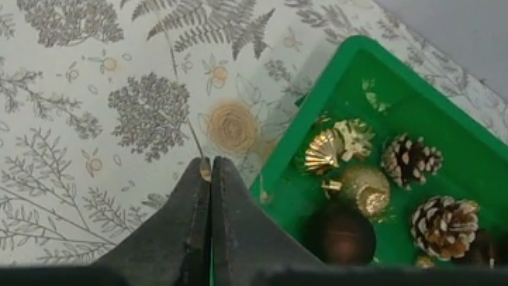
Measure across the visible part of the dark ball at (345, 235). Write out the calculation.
Actual size ~ 4.5 cm
Endpoints: (304, 235), (375, 235)
Size in pixels = 375 - 304 = 71 px
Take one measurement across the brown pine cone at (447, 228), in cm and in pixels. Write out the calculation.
Actual size ~ 4.4 cm
Endpoints: (411, 228), (477, 228)
Size in pixels = 477 - 411 = 66 px
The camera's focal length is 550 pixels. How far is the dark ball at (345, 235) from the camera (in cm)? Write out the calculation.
Distance = focal length * actual size / size in pixels = 550 * 4.5 / 71 = 34.9 cm
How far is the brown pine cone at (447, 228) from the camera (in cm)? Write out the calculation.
Distance = focal length * actual size / size in pixels = 550 * 4.4 / 66 = 36.7 cm
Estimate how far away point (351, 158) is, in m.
0.408
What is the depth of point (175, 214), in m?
0.102
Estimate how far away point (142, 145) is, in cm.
37.3
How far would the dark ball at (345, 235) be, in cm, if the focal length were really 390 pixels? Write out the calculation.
Distance = focal length * actual size / size in pixels = 390 * 4.5 / 71 = 24.7 cm
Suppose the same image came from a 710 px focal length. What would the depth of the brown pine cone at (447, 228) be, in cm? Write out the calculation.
Distance = focal length * actual size / size in pixels = 710 * 4.4 / 66 = 47.3 cm
